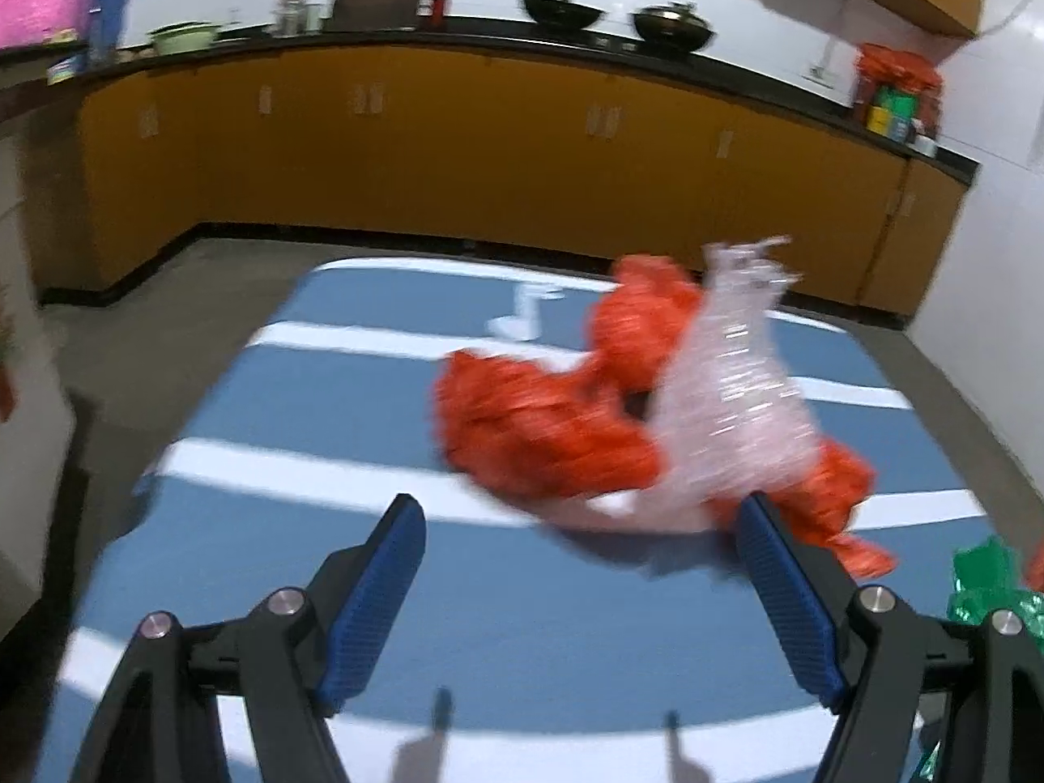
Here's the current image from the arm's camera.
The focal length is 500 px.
Question: How wide is the red plastic bag near (x=525, y=429), so I know how far to open the claw? Answer in cm.
Answer: About 6.0 cm.

